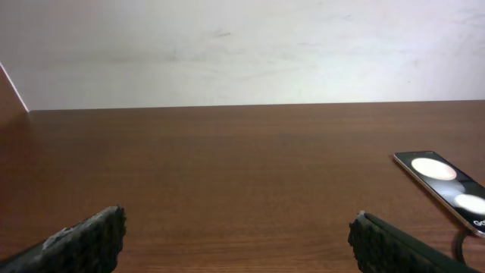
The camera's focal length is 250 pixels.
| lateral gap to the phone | Right by 29 cm |
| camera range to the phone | 33 cm |
